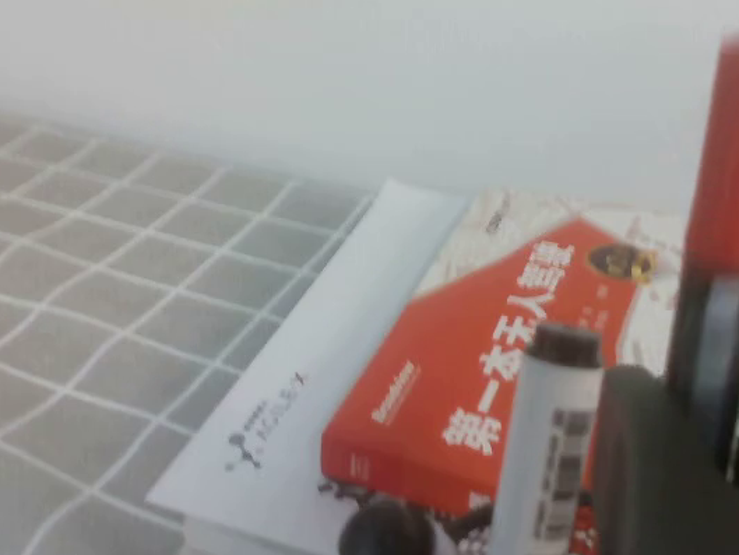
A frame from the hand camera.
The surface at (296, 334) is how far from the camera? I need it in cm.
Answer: 33.7 cm.
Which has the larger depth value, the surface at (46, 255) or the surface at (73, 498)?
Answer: The surface at (46, 255).
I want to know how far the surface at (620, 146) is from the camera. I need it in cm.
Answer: 41.3 cm.
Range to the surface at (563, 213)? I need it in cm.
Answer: 38.0 cm.
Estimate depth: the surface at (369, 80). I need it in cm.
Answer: 45.3 cm.
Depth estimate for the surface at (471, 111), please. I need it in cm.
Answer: 43.8 cm.
